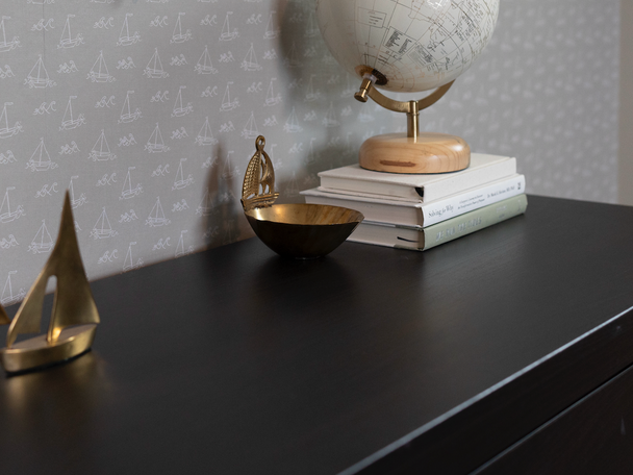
Query: The length of the brass bowl is what in cm?
Result: That's around 8.8 cm.
Query: Distance of the brass bowl from the lens in cm?
Result: Around 107.7 cm.
